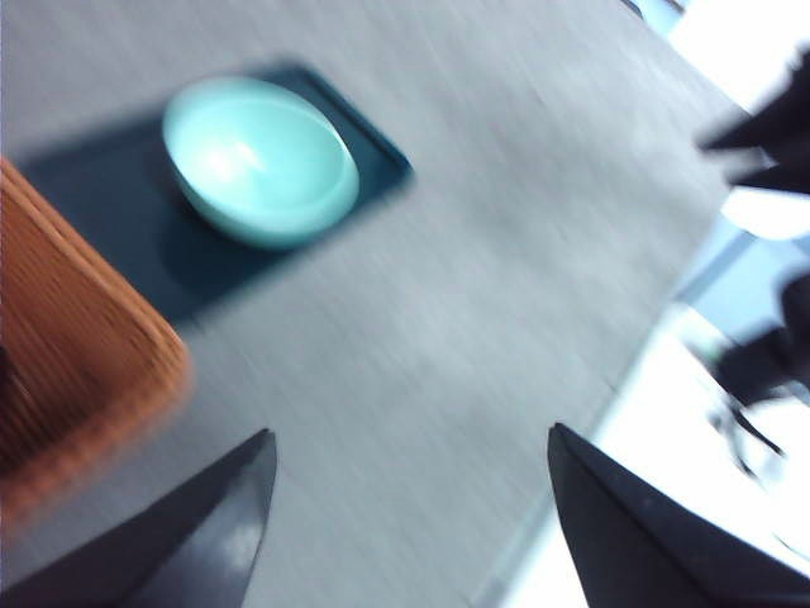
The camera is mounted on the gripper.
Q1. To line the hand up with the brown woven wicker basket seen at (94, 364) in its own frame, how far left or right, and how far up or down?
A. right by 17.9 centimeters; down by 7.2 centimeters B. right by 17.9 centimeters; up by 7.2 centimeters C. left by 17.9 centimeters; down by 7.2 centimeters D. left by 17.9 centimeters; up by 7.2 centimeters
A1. C

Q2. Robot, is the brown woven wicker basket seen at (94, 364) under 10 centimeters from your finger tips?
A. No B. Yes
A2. A

